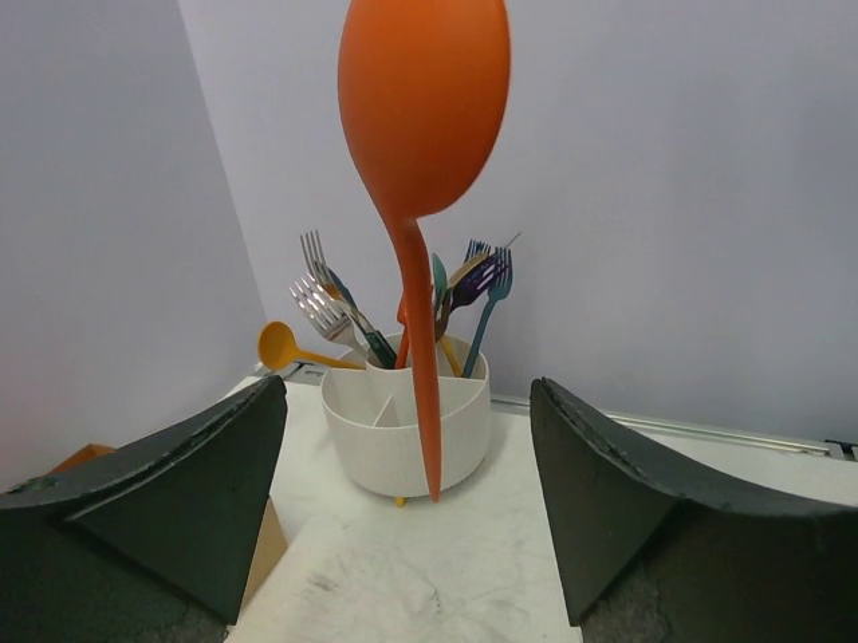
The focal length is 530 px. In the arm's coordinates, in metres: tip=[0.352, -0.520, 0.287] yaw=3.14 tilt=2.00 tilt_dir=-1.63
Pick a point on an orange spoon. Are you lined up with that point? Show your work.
Orange spoon: at (424, 63)
Spot straight below the gripper: below the image
Offset right in the image ≈ 0.014 m
Offset up in the image ≈ -0.022 m (measured parallel to the ground, though from here the point appears above the landing spot)
Image right, in the arm's axes = (cos(yaw), sin(yaw)) = (cos(3.14), sin(3.14)) = (-1.000, 0.002)
Image up, in the arm's axes = (-sin(yaw), cos(yaw)) = (-0.002, -1.000)
Move = offset right × image right + offset up × image up = 0.014 × (-1.000, 0.002) + (-0.022) × (-0.002, -1.000) = (-0.014, 0.022) m
Target = tip + move = (0.352, -0.520) + (-0.014, 0.022) = (0.338, -0.498) m
Distance to move = √((-0.014)² + 0.022²) = 0.026 m
Lined up (within 0.02 m)? 0.026 ≥ 0.02, so no
